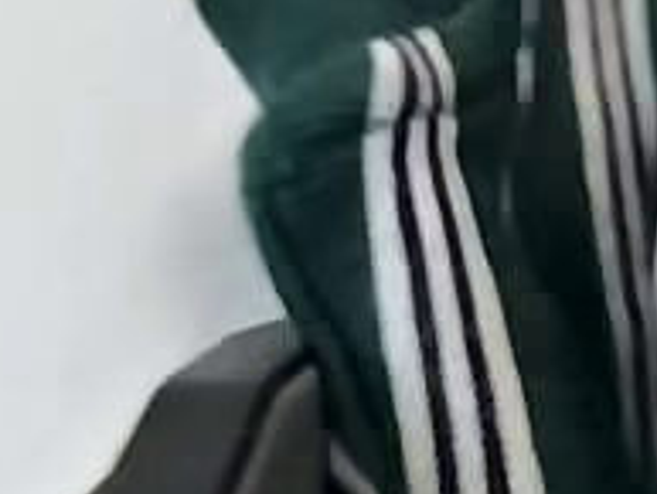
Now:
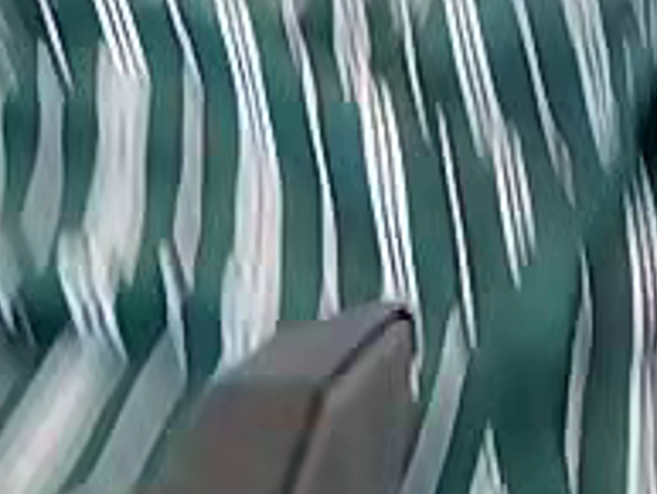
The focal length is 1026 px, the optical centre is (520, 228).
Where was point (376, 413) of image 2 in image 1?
on the gripper
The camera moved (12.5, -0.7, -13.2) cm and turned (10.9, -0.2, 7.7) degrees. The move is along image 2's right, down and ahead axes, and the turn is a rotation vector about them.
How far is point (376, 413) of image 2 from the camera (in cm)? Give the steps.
Match in image 1: it moves with the camera, so can't triangulate
Depth by eye ≈ 8.1 cm
